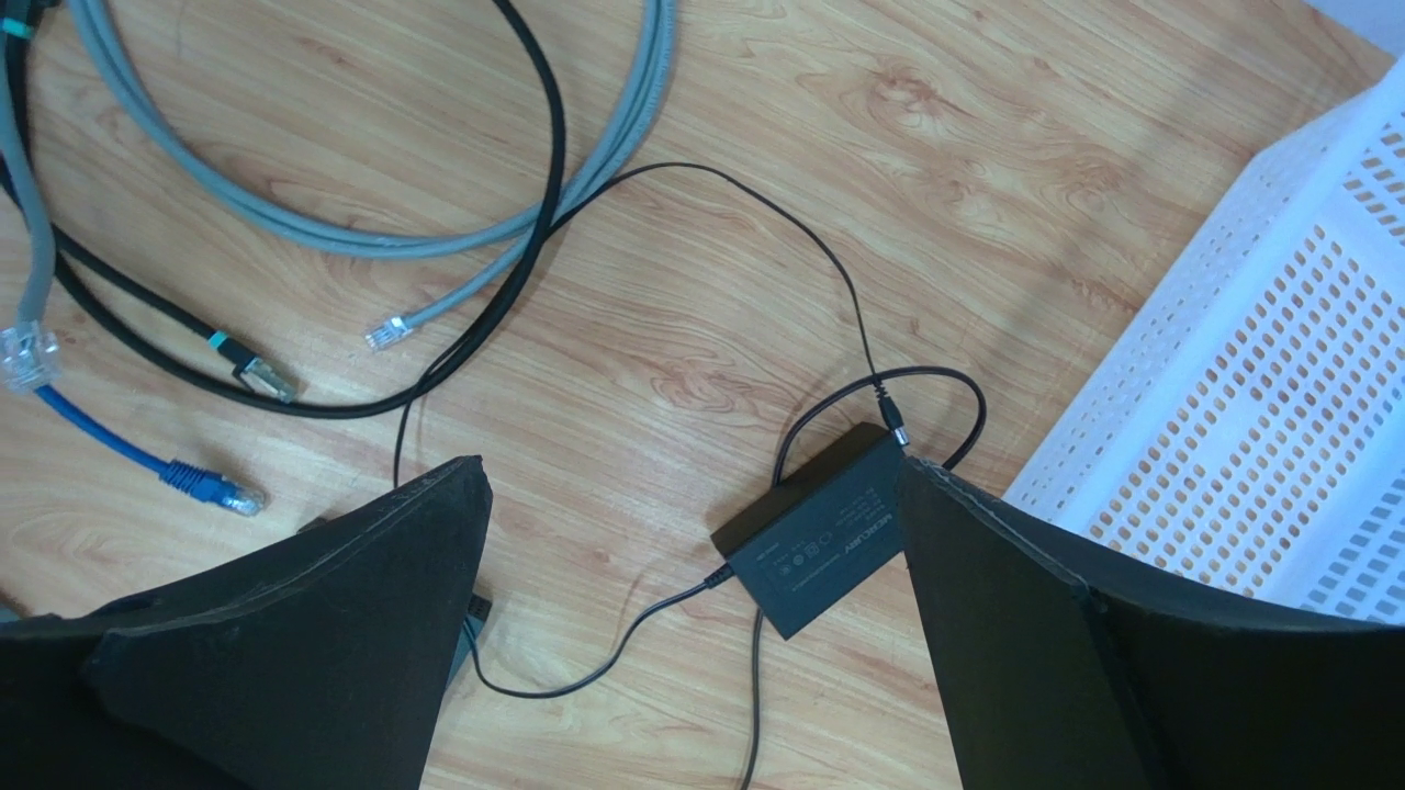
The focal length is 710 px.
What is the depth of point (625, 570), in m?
0.383
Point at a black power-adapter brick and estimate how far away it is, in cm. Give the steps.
Pixel: (812, 535)
Edge pixels: (791, 475), (867, 576)
Size in pixels = sqrt((867 - 791)**2 + (576 - 475)**2) = 126 px
Actual size ~ 6.3 cm
Depth = focal length * actual size / size in pixels = 710 * 6.3 / 126 = 35.5 cm
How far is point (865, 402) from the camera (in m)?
0.390
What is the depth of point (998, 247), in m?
0.391
